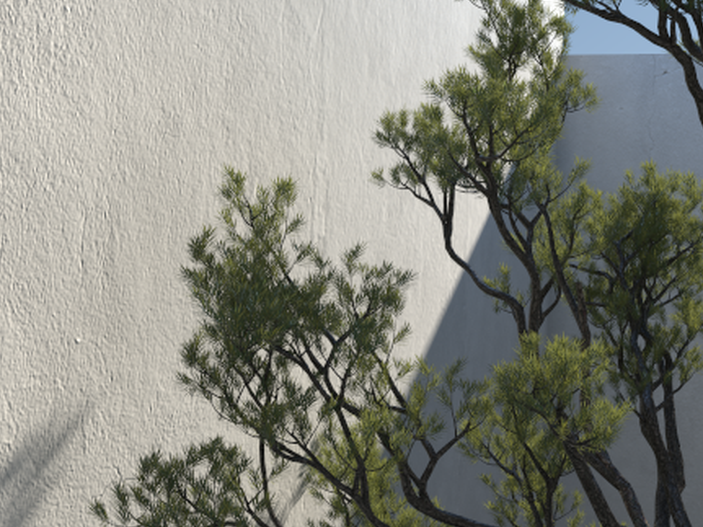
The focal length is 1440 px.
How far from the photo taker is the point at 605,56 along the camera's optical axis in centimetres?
637

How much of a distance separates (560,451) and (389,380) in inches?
27.9

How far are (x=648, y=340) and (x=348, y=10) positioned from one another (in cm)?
119

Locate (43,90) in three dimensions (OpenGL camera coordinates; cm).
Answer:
(-52, 29, -259)

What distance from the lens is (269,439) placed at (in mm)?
2445

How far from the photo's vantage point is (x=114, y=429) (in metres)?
2.82

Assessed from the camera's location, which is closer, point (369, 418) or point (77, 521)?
point (369, 418)

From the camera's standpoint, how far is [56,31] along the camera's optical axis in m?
2.63

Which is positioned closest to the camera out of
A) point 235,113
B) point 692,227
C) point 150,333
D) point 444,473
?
point 150,333

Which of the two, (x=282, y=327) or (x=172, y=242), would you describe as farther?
(x=172, y=242)

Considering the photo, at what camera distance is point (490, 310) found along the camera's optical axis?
212 inches

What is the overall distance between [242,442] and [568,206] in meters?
0.93

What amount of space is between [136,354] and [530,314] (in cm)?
78

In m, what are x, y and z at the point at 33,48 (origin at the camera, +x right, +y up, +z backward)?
(-0.53, 0.36, -2.56)

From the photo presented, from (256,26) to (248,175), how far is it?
34 cm

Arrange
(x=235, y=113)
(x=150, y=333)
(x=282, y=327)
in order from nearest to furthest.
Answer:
(x=282, y=327), (x=150, y=333), (x=235, y=113)

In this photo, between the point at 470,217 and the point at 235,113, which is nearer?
the point at 235,113

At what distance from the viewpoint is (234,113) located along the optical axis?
10.8 feet

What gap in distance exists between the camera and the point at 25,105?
8.33 feet

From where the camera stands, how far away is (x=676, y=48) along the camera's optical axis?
2.68 m

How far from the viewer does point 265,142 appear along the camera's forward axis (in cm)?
346

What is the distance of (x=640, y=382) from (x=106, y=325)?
4.69 ft

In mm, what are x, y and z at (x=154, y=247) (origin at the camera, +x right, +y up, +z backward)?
(-390, 30, -2960)
